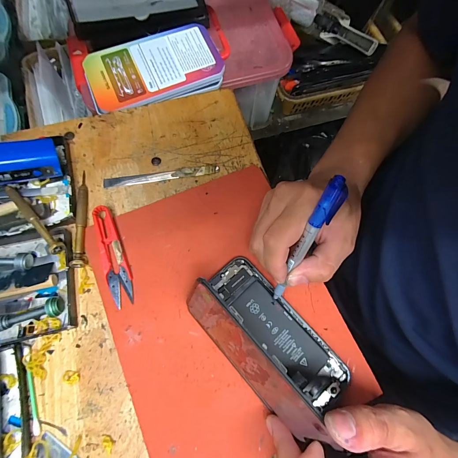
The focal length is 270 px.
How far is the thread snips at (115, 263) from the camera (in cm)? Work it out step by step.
Opposite edges: (99, 206), (131, 303)
Actual size parallel to the image plane ≈ 10.2 cm
Size in the image = sqrt((131 - 99)^2 + (303 - 206)^2) = 102 px
Distance from the camera = focal length * actual size / size in the image = 270 * 10.2 / 102 = 27.0 cm
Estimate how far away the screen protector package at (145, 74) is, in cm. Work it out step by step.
Opposite edges: (89, 90), (220, 54)
Actual size parallel to the image plane ≈ 18.5 cm
Size in the image = sqrt((220 - 89)^2 + (90 - 54)^2) = 136 px
Distance from the camera = focal length * actual size / size in the image = 270 * 18.5 / 136 = 36.7 cm
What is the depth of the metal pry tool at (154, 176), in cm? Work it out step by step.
Opposite edges: (103, 184), (219, 168)
Actual size parallel to the image plane ≈ 13.3 cm
Size in the image = sqrt((219 - 103)^2 + (184 - 168)^2) = 117 px
Distance from the camera = focal length * actual size / size in the image = 270 * 13.3 / 117 = 30.7 cm
